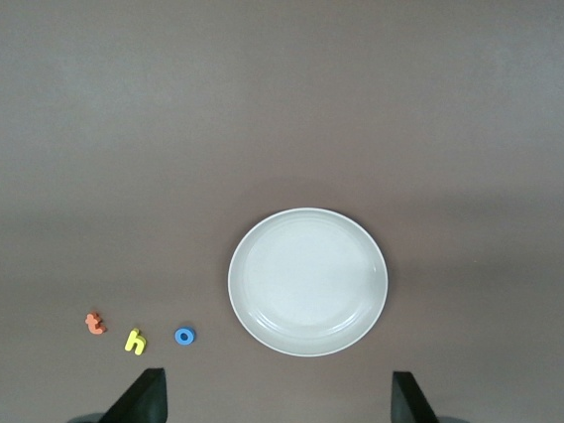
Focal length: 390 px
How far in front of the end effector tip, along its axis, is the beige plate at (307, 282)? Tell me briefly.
Roughly 33.0 centimetres.

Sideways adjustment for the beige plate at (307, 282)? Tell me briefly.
Should be 1.4 centimetres right.

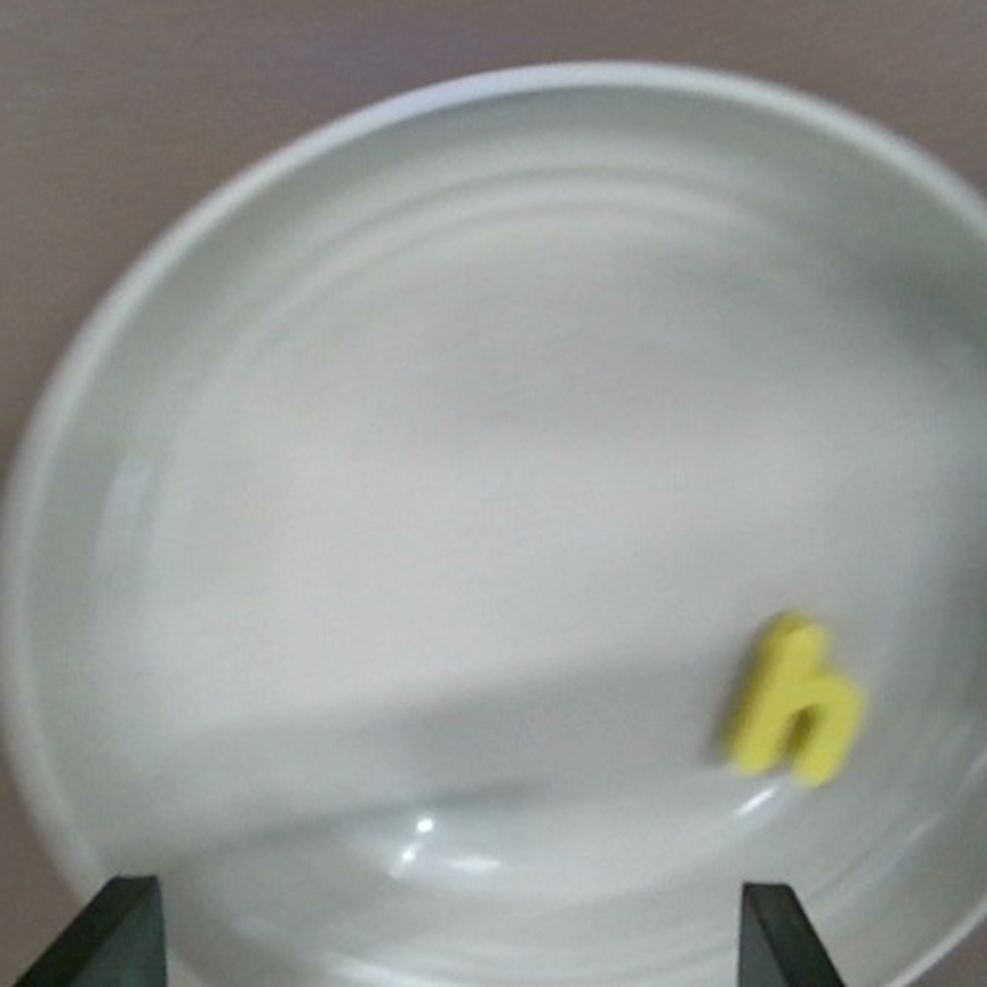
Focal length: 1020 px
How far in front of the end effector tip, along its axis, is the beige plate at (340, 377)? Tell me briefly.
Roughly 2.4 centimetres.

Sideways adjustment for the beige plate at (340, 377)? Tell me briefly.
Should be 2.1 centimetres left.

